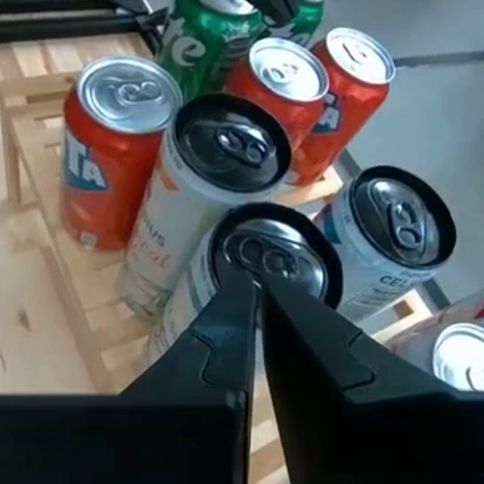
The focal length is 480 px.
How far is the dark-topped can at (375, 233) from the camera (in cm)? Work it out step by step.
Actual size ~ 5.3 cm
Edge pixels: (345, 185), (411, 288)
Apparent size = sqrt((411 - 345)**2 + (288 - 185)**2) = 122 px
Distance = focal length * actual size / apparent size = 480 * 5.3 / 122 = 20.9 cm
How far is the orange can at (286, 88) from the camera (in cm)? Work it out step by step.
Actual size ~ 5.9 cm
Edge pixels: (248, 53), (319, 117)
Apparent size = sqrt((319 - 248)**2 + (117 - 53)**2) = 96 px
Distance = focal length * actual size / apparent size = 480 * 5.9 / 96 = 29.5 cm
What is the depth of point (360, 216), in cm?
20.7
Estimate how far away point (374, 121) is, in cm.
211.4
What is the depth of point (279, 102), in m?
0.286
